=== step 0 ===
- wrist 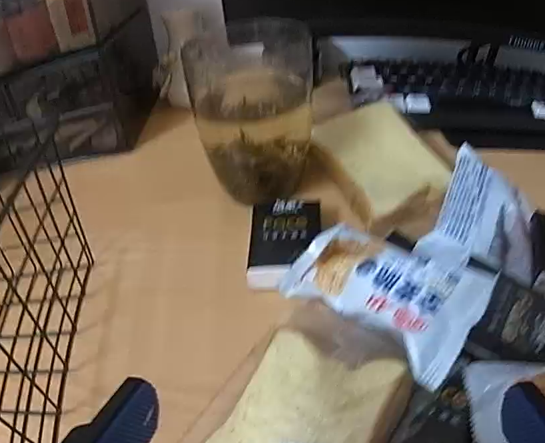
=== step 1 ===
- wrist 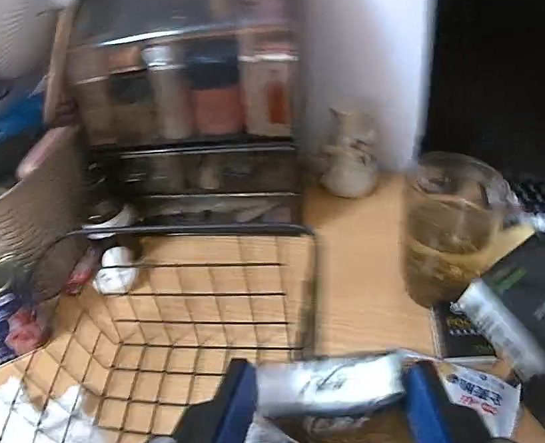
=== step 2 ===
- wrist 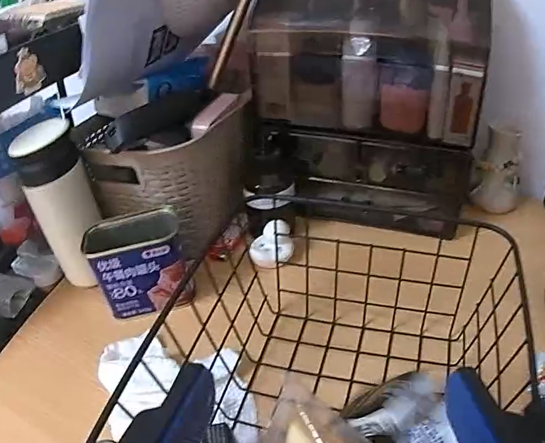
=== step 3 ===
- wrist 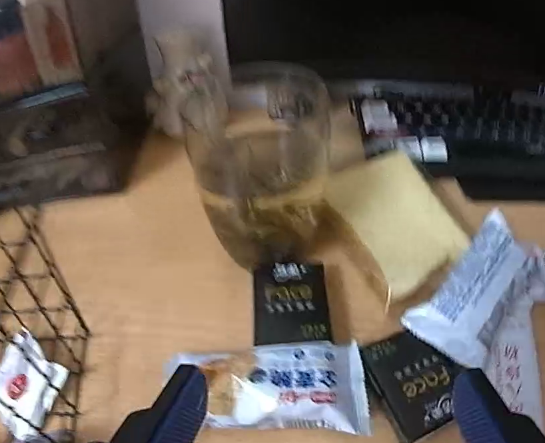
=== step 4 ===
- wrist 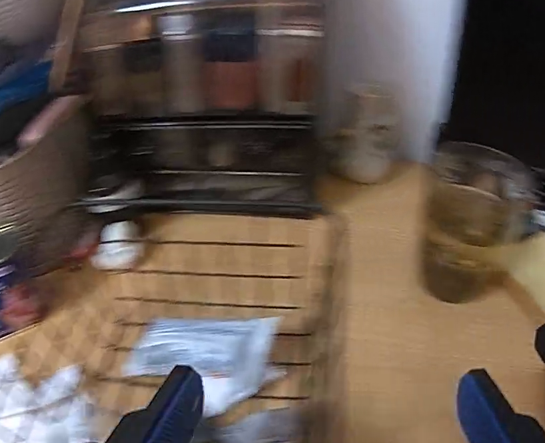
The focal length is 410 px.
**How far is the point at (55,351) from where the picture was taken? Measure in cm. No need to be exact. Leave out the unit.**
32

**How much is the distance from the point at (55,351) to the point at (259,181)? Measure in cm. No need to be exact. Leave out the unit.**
26

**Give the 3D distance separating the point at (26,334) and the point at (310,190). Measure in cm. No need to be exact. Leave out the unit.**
32

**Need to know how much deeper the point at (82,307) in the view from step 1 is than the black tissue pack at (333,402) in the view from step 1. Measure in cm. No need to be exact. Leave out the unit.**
29

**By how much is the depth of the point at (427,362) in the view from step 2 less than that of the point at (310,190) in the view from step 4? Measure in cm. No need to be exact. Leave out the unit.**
11

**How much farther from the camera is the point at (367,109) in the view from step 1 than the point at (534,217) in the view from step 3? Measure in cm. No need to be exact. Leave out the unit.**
15

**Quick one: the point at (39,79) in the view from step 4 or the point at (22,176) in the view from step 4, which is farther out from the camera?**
point at (39,79) in the view from step 4

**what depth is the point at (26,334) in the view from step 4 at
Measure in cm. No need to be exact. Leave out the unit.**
34

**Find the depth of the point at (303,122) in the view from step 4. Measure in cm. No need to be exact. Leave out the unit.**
37

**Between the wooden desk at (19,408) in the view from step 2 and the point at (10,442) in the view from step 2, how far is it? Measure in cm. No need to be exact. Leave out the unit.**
4

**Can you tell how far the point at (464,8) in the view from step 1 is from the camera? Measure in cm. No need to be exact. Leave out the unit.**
27

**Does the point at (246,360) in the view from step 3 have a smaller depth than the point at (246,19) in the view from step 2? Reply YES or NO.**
YES

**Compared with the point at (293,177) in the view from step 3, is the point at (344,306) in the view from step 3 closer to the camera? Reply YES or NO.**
NO

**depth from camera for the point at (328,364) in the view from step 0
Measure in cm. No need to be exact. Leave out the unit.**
18

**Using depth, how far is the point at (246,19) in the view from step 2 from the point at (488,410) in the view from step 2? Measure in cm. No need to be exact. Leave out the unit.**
45

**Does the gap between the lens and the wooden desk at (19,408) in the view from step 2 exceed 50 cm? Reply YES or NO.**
NO

